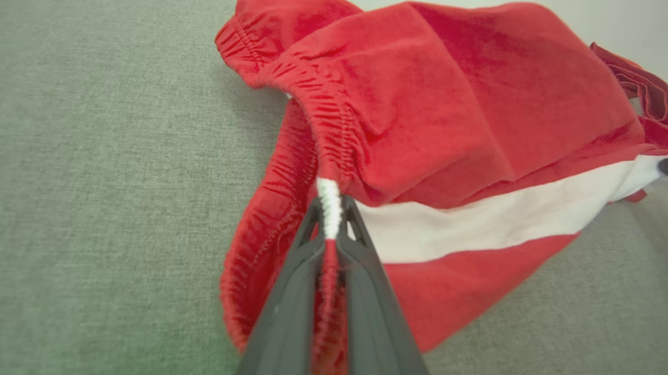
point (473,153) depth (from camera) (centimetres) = 12
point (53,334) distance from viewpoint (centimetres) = 8
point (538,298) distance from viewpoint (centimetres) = 14
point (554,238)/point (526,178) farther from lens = point (526,178)
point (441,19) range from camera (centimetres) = 13
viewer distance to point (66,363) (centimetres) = 7
